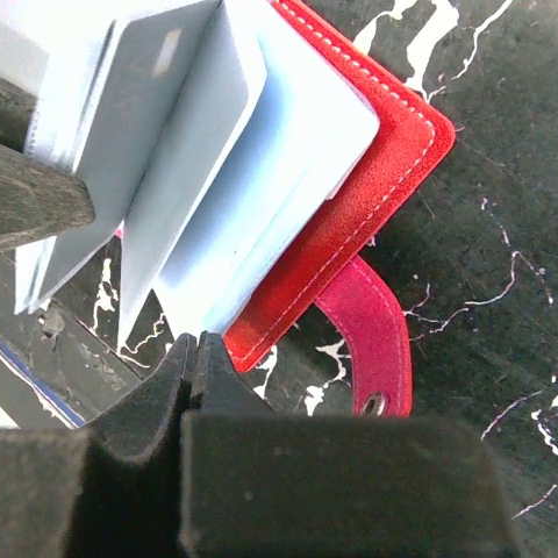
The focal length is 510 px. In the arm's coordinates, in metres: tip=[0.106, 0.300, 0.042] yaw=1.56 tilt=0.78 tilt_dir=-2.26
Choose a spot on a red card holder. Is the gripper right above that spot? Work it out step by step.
Red card holder: at (320, 273)
Going straight down, the gripper lands at: (253, 307)
Error right in the image ≈ 0.033 m
Error up in the image ≈ 0.028 m
Image right, in the arm's axes = (cos(yaw), sin(yaw)) = (cos(1.56), sin(1.56)) = (0.011, 1.000)
Image up, in the arm's axes = (-sin(yaw), cos(yaw)) = (-1.000, 0.011)
Move = error right * image right + error up * image up = 0.033 * (0.011, 1.000) + 0.028 * (-1.000, 0.011) = (-0.028, 0.033) m
New position = tip + move = (0.106, 0.300) + (-0.028, 0.033) = (0.078, 0.333) m
Distance to move = sqrt((-0.028)^2 + 0.033^2) = 0.043 m
Lined up (within 0.02 m)? 0.043 >= 0.02, so no
